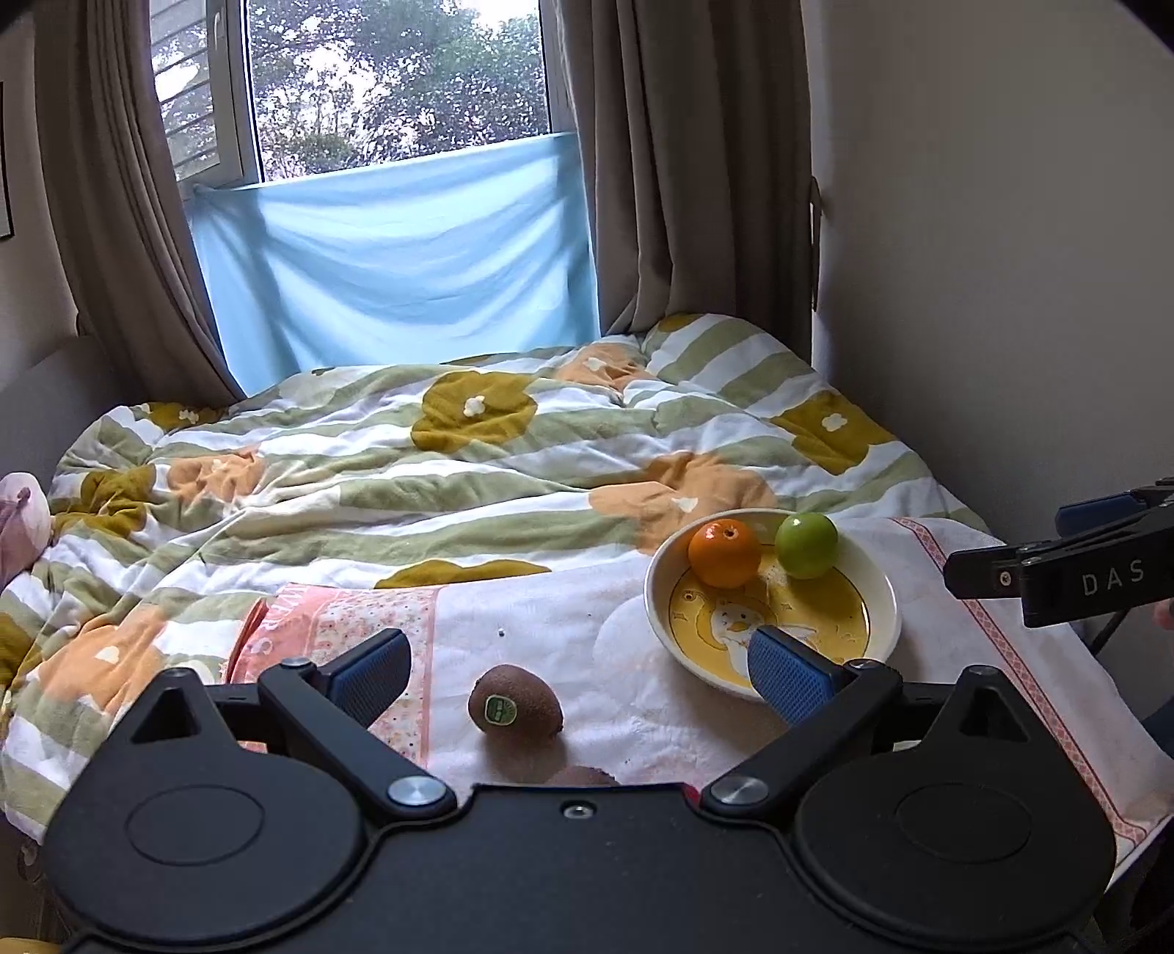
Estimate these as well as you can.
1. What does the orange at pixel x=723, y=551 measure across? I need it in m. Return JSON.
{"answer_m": 0.057}
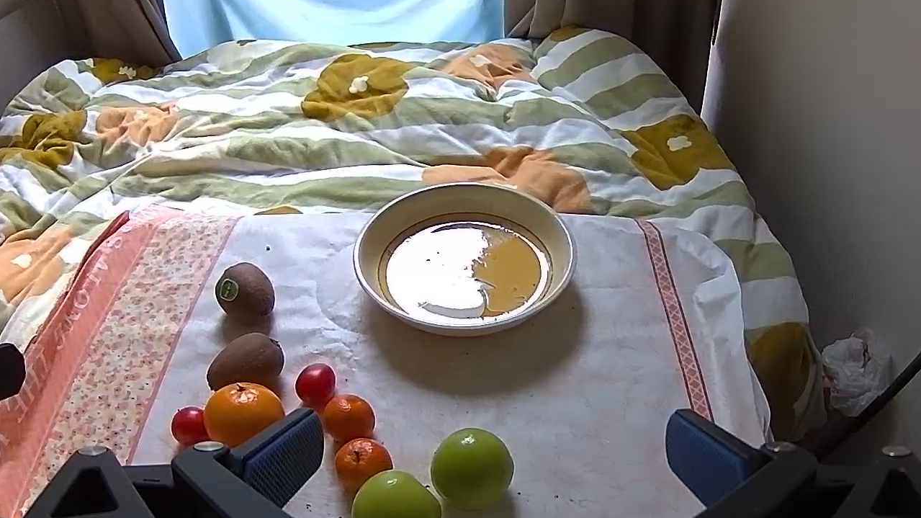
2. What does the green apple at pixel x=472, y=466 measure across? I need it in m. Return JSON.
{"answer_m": 0.051}
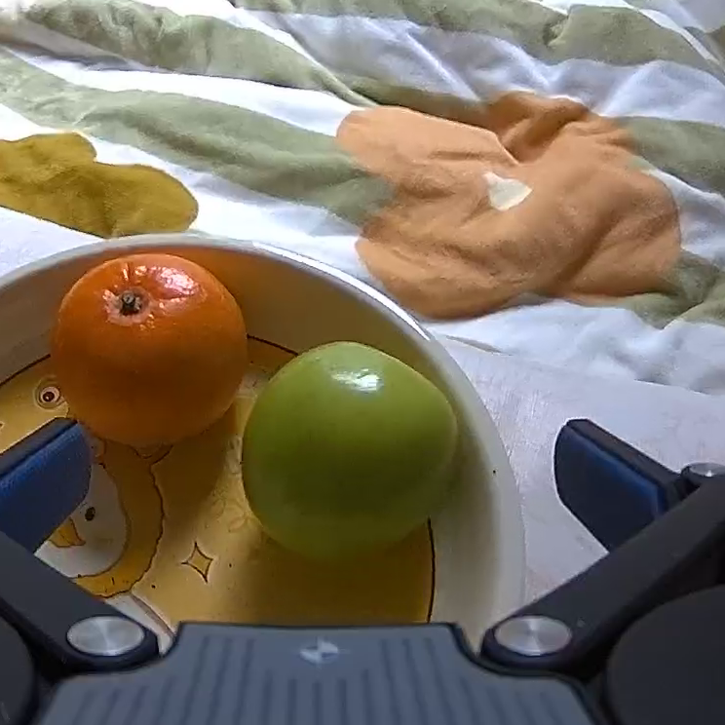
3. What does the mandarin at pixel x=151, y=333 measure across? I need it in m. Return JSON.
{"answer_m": 0.057}
